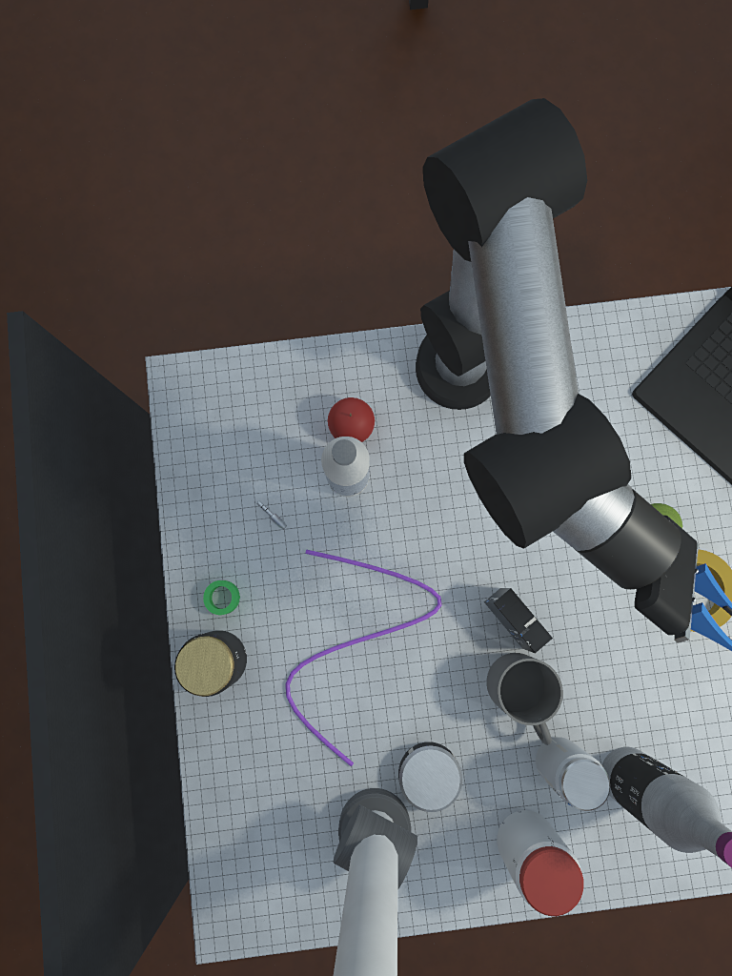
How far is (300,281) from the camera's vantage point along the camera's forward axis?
6.403 feet

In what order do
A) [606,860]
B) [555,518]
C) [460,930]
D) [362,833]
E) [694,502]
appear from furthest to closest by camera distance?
[460,930], [694,502], [606,860], [362,833], [555,518]

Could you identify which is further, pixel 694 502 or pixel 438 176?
pixel 694 502

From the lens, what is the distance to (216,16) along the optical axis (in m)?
2.065

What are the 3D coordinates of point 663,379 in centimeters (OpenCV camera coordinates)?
(43.9, -16.0, 106.3)

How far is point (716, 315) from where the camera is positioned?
1.077m

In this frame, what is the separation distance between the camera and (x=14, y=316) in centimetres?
89.9

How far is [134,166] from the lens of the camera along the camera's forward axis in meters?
2.000

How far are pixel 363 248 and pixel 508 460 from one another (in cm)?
151.8

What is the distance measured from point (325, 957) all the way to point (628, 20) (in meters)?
2.620

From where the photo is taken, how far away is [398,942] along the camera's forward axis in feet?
5.633

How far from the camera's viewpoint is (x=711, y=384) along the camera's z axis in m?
1.060

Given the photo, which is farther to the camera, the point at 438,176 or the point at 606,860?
the point at 606,860

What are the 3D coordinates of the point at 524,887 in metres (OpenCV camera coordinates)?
(0.184, 0.463, 0.835)

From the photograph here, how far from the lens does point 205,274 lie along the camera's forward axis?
1.955 m

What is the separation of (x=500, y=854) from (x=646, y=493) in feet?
1.771

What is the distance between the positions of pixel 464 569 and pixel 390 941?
493 mm
